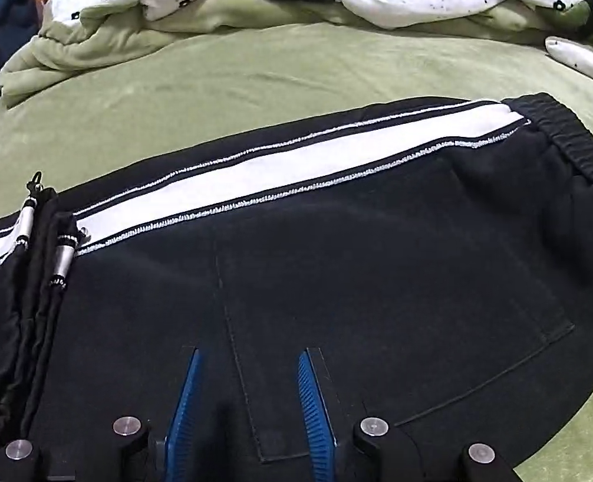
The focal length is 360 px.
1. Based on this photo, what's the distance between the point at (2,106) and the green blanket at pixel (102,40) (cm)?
36
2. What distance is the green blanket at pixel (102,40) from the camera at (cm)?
54
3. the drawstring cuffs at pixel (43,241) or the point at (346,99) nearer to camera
drawstring cuffs at pixel (43,241)
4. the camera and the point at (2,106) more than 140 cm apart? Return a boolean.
False
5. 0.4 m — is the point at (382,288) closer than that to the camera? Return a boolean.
True
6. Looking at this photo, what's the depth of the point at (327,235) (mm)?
209
